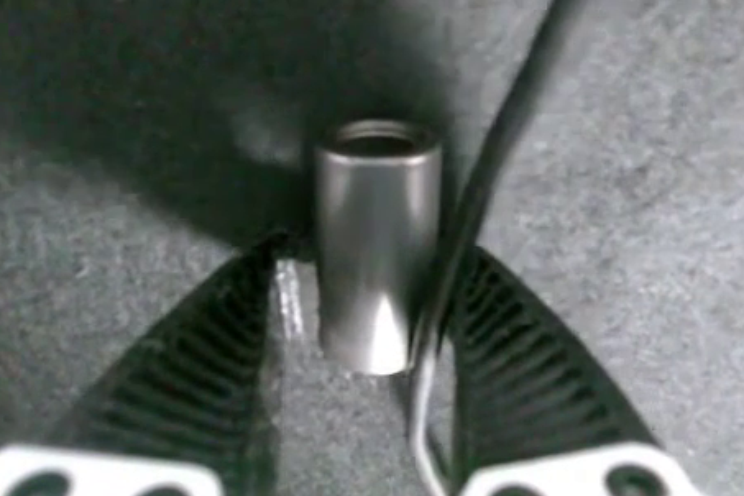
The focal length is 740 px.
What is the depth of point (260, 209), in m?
0.120
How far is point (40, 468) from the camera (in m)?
0.073
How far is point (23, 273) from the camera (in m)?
0.125
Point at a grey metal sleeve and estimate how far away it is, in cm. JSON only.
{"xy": [376, 192], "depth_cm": 10.4}
